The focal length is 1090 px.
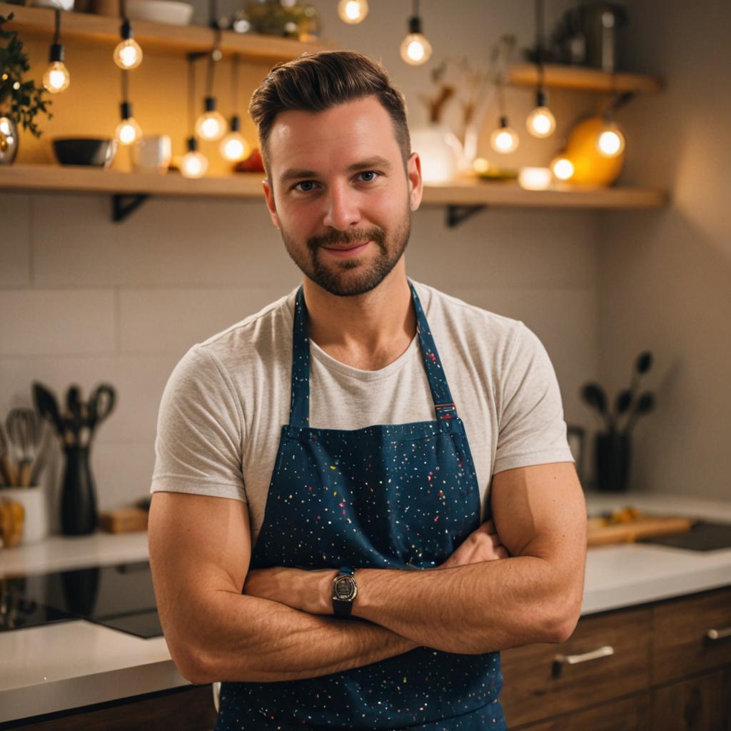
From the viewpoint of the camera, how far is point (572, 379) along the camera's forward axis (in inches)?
142

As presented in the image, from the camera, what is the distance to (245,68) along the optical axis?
294 cm

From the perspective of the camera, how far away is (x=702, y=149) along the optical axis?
3.24 metres

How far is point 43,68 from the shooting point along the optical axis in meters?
2.62

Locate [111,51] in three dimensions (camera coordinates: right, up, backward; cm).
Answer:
(-64, 79, -272)

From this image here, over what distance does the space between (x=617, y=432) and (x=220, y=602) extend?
88.3 inches

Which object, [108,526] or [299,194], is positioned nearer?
[299,194]

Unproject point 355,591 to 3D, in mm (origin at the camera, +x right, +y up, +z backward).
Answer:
(-13, -310, -1488)

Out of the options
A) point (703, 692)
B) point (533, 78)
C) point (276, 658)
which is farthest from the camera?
point (533, 78)

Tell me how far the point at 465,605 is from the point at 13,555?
139 cm

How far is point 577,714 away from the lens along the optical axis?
7.41 feet

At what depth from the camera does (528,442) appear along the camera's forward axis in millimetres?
1604

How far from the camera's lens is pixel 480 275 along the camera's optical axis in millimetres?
3387

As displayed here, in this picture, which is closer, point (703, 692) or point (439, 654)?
point (439, 654)

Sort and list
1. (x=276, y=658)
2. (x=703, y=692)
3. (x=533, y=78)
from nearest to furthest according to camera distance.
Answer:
1. (x=276, y=658)
2. (x=703, y=692)
3. (x=533, y=78)

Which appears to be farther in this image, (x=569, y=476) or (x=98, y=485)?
(x=98, y=485)

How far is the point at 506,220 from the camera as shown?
345 cm

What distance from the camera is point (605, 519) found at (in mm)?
2885

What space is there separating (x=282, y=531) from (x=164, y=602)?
19 cm

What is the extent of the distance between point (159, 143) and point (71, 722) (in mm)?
1415

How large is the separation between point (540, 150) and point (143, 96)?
4.42 feet

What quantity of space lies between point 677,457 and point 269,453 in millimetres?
2125

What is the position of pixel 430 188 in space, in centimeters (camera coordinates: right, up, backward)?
(17, 47, -290)
